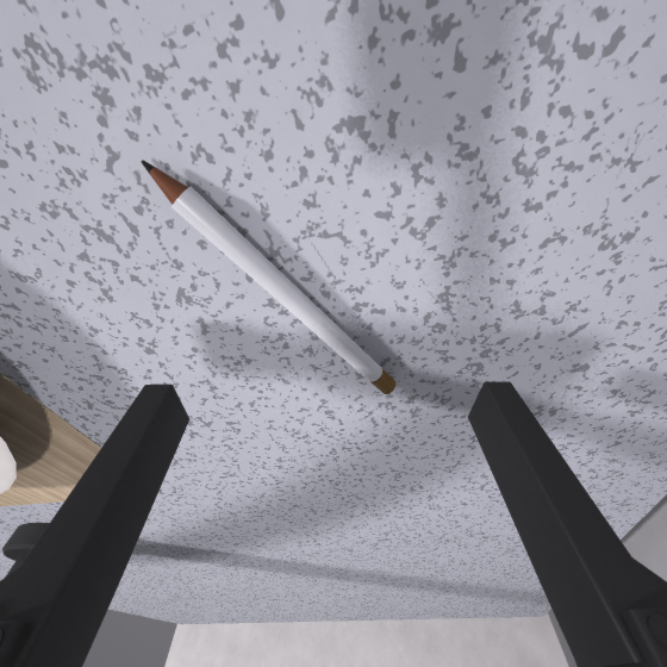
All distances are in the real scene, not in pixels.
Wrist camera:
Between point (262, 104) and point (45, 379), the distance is 0.168 meters.
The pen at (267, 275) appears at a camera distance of 0.101 meters.
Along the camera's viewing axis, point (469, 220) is 0.096 meters out.
